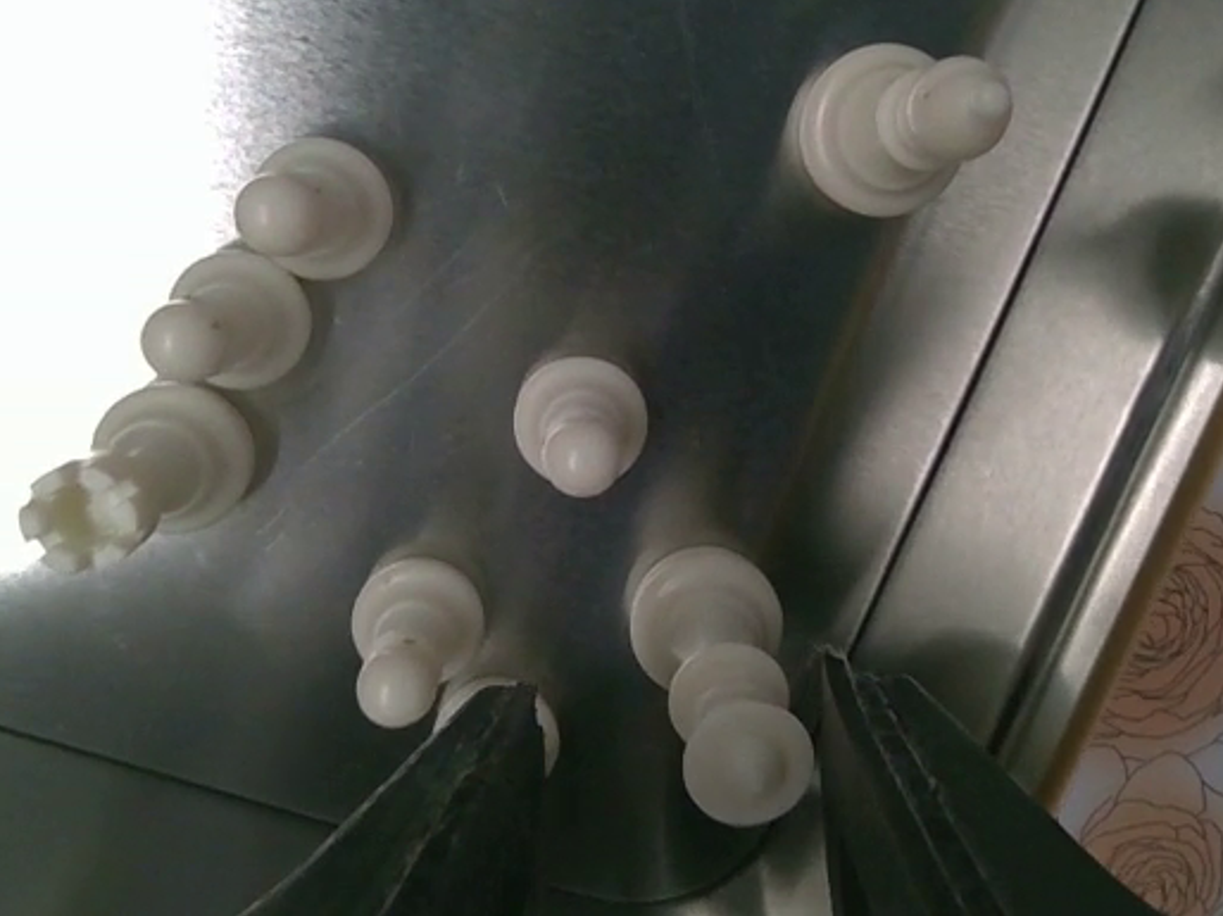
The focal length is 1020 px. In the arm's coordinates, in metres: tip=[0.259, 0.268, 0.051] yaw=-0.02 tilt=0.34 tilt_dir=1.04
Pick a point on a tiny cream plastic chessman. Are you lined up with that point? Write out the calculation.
Tiny cream plastic chessman: at (705, 600)
Where the gripper would land: (682, 668)
Gap right in the picture ≈ 0.004 m
Gap up in the picture ≈ 0.003 m
Picture right, in the arm's axes = (cos(yaw), sin(yaw)) = (cos(-0.02), sin(-0.02)) = (1.000, -0.020)
Picture up, in the arm's axes = (-sin(yaw), cos(yaw)) = (0.020, 1.000)
Move = gap right * picture right + gap up * picture up = 0.004 * (1.000, -0.020) + 0.003 * (0.020, 1.000) = (0.004, 0.003) m
Goal = tip + move = (0.259, 0.268) + (0.004, 0.003) = (0.263, 0.271) m
Distance to move = sqrt(0.004^2 + 0.003^2) = 0.005 m
Lined up (within 0.02 m)? 0.005 < 0.02, so yes
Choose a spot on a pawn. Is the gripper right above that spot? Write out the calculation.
Pawn: at (900, 117)
Where the gripper would land: (682, 668)
Gap right in the picture ≈ 0.025 m
Gap up in the picture ≈ 0.060 m
Picture right, in the arm's axes = (cos(yaw), sin(yaw)) = (cos(-0.02), sin(-0.02)) = (1.000, -0.020)
Picture up, in the arm's axes = (-sin(yaw), cos(yaw)) = (0.020, 1.000)
Move = gap right * picture right + gap up * picture up = 0.025 * (1.000, -0.020) + 0.060 * (0.020, 1.000) = (0.026, 0.059) m
Goal = tip + move = (0.259, 0.268) + (0.026, 0.059) = (0.285, 0.327) m
Distance to move = sqrt(0.026^2 + 0.059^2) = 0.064 m
Lined up (within 0.02 m)? 0.064 >= 0.02, so no
